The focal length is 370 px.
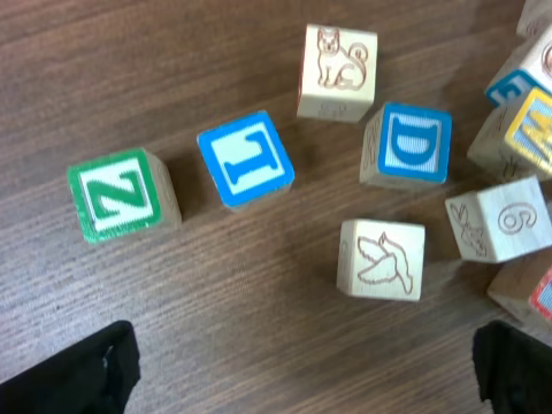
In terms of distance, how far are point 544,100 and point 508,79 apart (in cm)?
2.0

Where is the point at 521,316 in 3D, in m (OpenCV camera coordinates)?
(0.115, 0.052, 0.164)

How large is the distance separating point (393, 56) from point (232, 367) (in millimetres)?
169

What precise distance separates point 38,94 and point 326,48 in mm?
135

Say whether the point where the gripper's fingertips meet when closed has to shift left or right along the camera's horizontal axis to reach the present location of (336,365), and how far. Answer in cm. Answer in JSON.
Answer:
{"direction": "right", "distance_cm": 2.0}

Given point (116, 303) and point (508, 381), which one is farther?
point (116, 303)

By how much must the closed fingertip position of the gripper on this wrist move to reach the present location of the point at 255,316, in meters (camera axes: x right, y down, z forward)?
(-0.017, 0.017, 0.079)

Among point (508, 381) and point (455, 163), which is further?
point (455, 163)

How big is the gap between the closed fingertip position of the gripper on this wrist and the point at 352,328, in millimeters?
86

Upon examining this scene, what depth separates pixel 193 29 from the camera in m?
0.183

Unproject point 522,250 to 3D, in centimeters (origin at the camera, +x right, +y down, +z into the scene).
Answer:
(10.2, 1.8, 14.5)

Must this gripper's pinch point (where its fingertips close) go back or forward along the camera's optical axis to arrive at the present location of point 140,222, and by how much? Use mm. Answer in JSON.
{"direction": "forward", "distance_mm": 50}

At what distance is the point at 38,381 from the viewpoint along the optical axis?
0.067 metres

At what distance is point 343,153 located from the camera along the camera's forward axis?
0.582ft

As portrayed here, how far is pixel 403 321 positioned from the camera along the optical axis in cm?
17.3

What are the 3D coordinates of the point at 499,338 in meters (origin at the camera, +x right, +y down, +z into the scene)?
(0.053, 0.031, 0.083)

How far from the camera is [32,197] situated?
179 millimetres

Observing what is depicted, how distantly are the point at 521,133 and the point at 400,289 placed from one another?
0.084m

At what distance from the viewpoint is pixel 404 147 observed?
5.80 inches

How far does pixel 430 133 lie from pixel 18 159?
183 millimetres

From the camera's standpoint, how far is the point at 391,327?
17.3cm

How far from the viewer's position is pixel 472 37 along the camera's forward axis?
184 mm

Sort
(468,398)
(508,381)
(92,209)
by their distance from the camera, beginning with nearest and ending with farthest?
(508,381), (92,209), (468,398)

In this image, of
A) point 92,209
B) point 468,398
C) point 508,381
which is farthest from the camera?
point 468,398

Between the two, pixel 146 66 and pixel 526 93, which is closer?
pixel 526 93

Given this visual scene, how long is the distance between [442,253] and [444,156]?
0.053 metres

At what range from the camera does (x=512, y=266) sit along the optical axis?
16.5 centimetres
